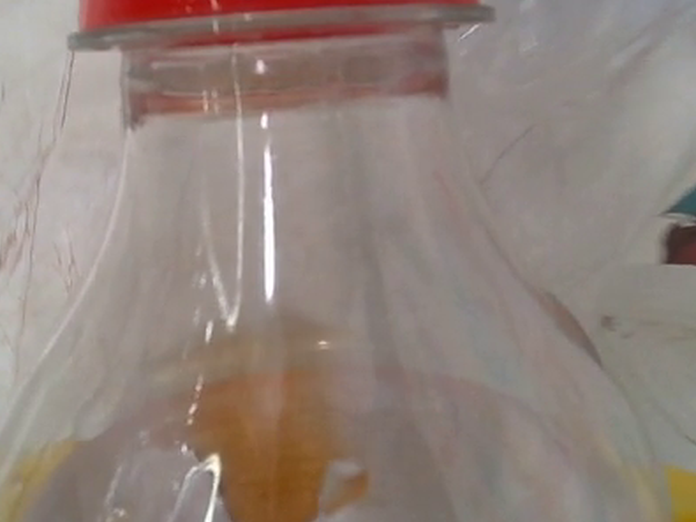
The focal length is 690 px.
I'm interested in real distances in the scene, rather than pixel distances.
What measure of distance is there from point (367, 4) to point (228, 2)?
1.4 cm

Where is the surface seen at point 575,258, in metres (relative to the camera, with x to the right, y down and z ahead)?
(0.055, -0.001, 0.171)

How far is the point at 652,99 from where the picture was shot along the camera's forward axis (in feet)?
0.569

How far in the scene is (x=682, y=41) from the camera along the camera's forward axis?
6.87 inches

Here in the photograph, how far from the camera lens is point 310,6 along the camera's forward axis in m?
0.067

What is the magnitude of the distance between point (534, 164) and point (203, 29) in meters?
0.112

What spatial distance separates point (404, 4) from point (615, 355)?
4.53 inches

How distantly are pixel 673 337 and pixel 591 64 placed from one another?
68 millimetres

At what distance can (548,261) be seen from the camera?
16.8 cm

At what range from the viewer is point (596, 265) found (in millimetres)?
174

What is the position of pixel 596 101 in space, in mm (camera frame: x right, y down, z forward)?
(60, -39, 168)

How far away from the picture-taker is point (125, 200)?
0.123m

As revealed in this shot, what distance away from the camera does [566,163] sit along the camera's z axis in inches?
6.56

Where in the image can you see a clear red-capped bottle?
(275, 323)

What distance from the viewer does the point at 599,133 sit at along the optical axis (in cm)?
16.9
